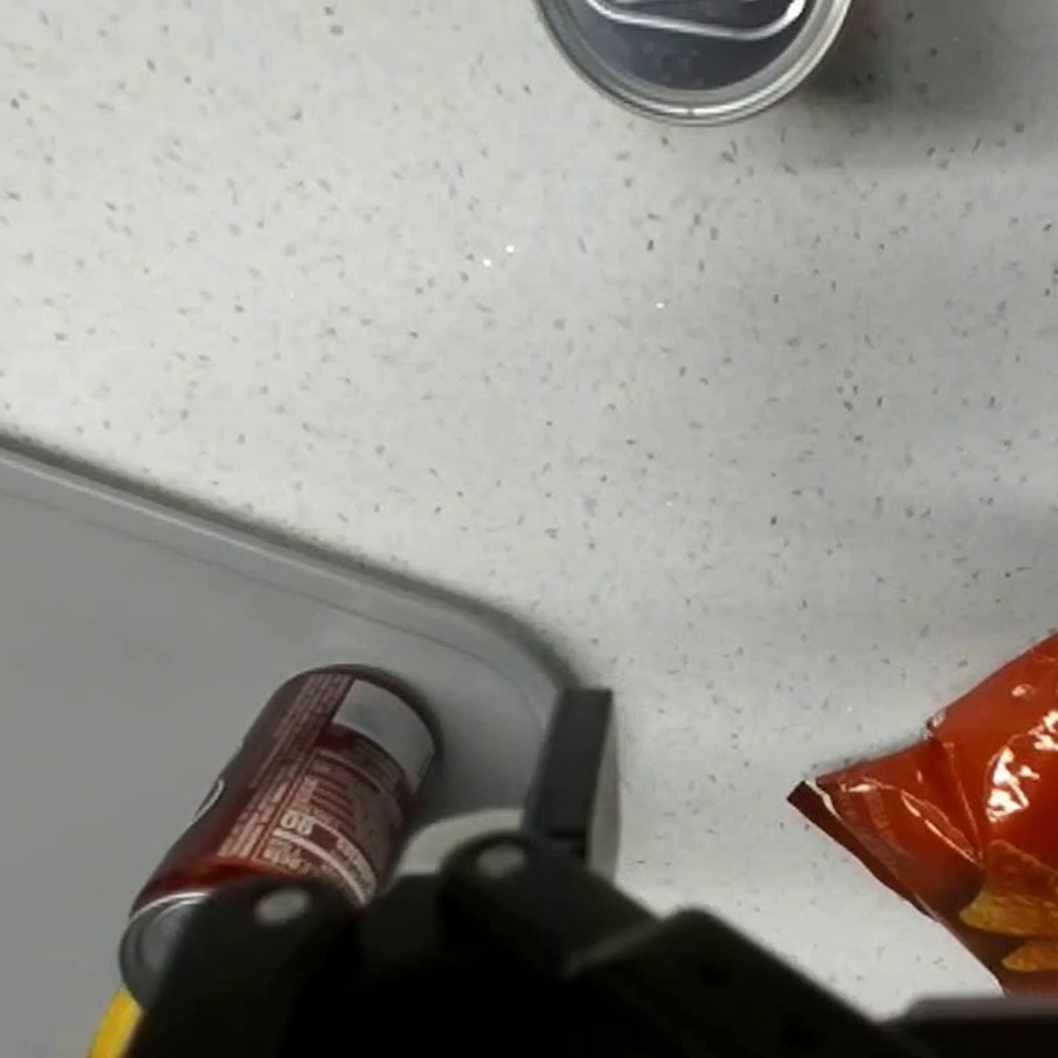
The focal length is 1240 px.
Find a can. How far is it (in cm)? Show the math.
Position in the image: (694, 58)
Edge pixels: (571, 60), (823, 60)
Apparent span = 823 − 571 = 252 px
Actual span ≈ 4.3 cm
Depth = focal length × actual span / apparent span = 1240 × 4.3 / 252 = 21.2 cm
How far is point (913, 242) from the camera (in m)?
0.314
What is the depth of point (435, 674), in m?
0.386
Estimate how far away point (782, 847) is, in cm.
41.0
